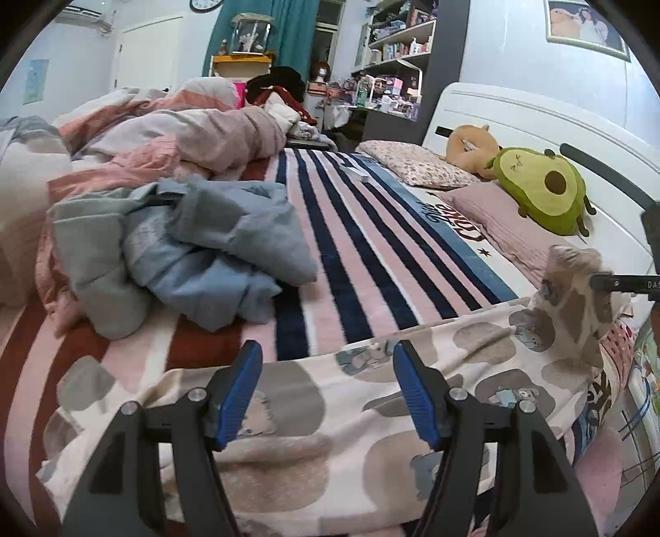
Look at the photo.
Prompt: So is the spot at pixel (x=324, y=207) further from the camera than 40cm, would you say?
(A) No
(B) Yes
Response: B

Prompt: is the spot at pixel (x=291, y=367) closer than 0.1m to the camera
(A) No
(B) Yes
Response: A

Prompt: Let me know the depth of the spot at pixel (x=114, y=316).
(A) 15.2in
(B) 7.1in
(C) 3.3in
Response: B

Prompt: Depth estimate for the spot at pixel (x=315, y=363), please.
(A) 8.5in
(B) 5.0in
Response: A

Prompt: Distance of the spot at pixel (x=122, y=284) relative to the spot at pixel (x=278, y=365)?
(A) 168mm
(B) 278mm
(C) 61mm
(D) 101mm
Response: A

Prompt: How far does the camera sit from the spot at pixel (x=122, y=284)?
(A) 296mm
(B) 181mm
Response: B

